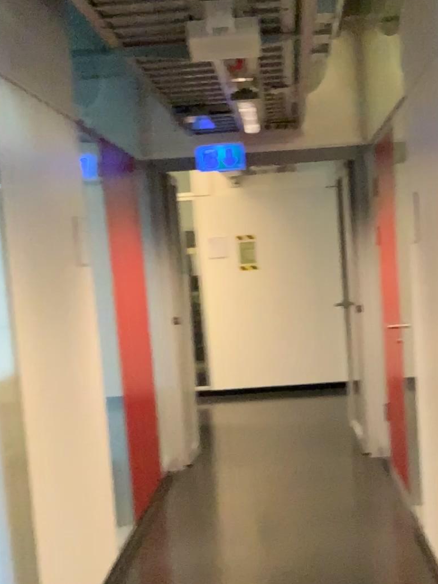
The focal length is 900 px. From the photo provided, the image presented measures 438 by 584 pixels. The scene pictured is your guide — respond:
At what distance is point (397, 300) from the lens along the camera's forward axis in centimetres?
444

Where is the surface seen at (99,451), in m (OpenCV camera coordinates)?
(-0.58, 0.78, 4.39)

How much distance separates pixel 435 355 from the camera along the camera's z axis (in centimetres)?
330

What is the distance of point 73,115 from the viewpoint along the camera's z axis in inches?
170

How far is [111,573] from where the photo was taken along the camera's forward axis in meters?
4.30

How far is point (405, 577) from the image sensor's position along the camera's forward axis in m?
3.88

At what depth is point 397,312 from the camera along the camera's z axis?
176 inches

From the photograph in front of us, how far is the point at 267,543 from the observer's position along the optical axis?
4496mm

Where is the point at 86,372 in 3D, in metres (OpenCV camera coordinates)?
(-0.64, 0.39, 4.36)

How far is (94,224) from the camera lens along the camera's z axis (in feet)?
16.1

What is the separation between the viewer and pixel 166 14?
3.03 metres
